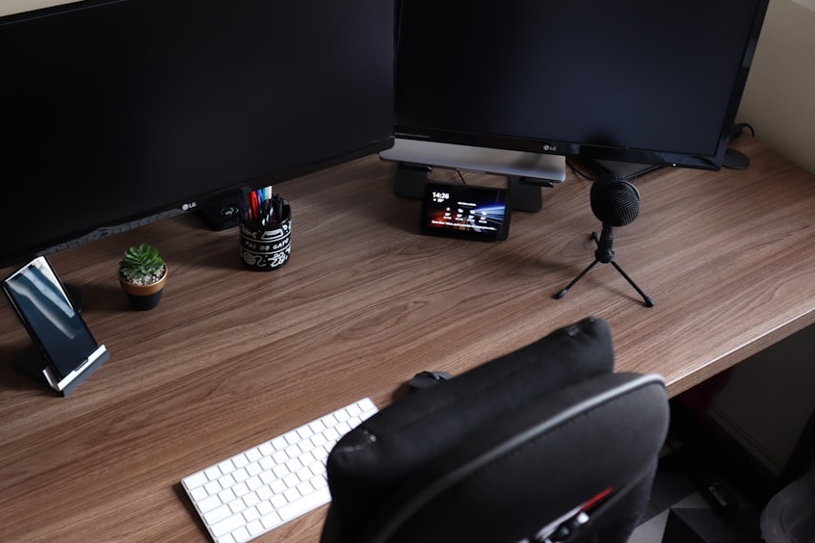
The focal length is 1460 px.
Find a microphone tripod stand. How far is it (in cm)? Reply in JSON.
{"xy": [605, 258], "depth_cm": 193.4}
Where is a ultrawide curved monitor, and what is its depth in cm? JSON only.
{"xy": [133, 104], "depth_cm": 175.4}
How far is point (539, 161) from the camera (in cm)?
207.8
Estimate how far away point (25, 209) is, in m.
1.737
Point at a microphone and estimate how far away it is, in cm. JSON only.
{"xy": [611, 216], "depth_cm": 191.3}
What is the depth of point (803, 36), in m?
2.161
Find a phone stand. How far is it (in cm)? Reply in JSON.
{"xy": [50, 378], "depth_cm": 175.7}
